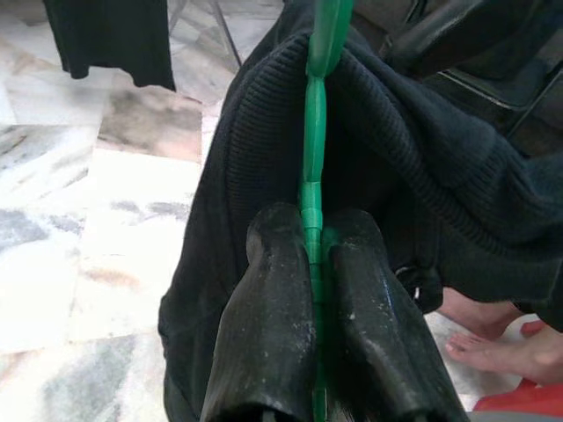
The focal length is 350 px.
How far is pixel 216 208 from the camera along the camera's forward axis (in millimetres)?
110

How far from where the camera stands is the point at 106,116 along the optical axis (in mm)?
1055

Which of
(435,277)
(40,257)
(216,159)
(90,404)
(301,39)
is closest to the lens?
(301,39)

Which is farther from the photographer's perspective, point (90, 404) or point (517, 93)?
point (517, 93)

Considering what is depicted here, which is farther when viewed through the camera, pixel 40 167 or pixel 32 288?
pixel 40 167

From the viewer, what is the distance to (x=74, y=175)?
92.1cm

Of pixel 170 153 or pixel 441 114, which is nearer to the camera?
pixel 441 114

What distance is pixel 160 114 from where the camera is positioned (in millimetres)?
1096

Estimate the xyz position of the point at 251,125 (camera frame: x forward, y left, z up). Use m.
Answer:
(0.093, 0.008, 0.023)

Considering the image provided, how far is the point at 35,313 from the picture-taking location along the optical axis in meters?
0.719

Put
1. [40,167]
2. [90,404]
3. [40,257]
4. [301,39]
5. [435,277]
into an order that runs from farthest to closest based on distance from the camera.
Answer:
[40,167]
[40,257]
[90,404]
[435,277]
[301,39]

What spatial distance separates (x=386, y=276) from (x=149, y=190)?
0.944 metres

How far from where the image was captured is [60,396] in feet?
2.125

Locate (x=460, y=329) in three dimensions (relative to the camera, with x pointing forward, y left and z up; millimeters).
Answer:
(871, -446, -288)

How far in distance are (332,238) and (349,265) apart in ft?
0.050

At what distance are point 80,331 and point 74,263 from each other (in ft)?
0.520

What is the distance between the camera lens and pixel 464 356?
0.801m

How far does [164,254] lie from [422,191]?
0.818m

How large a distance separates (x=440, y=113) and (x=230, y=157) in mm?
55

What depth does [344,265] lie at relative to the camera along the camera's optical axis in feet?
0.224

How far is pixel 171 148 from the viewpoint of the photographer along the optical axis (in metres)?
1.027

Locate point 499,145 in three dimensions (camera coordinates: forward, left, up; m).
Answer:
(0.086, -0.053, 0.017)

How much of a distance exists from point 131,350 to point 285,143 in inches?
29.37
